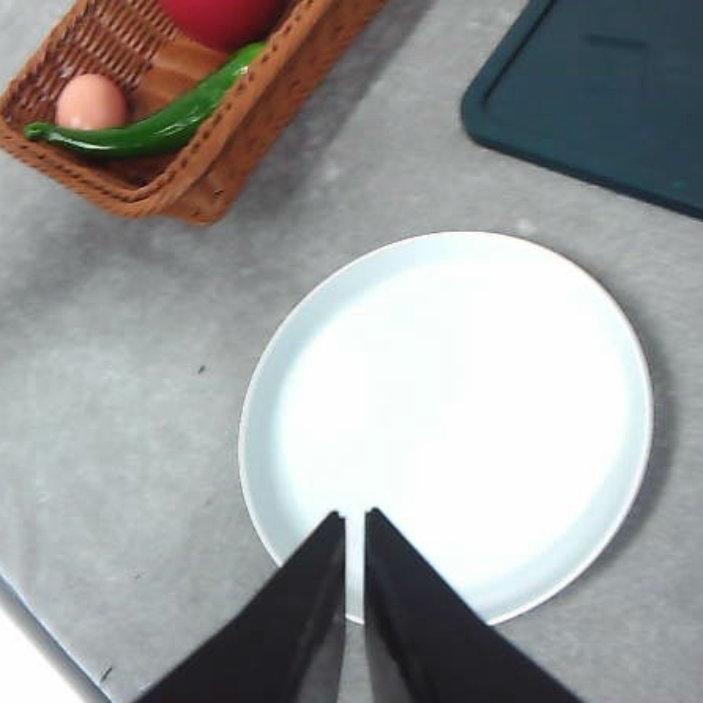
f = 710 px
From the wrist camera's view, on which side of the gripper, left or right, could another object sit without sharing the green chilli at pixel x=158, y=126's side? Right
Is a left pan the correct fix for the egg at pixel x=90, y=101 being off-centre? Yes
